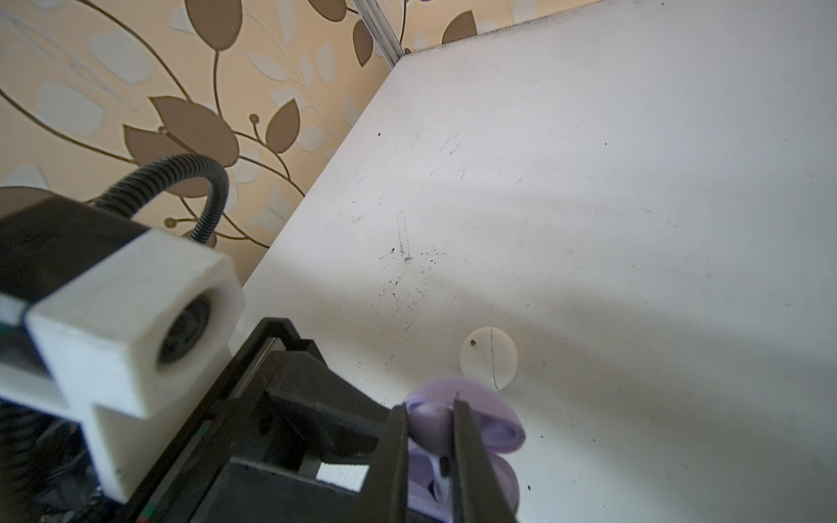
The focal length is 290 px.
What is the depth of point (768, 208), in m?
0.214
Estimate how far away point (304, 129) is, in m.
0.642
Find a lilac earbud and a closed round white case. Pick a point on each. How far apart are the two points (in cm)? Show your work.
Lilac earbud: pixel (427, 425), depth ~ 9.0 cm
Closed round white case: pixel (489, 358), depth ~ 24.2 cm
Difference in the image plane ~ 5.9 cm
Depth difference = 24.2 - 9.0 = 15.2 cm
Total distance = sqrt(difference in the image plane**2 + depth difference**2) = sqrt(5.9**2 + 15.2**2) = 16.3 cm
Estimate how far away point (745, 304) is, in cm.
19.6
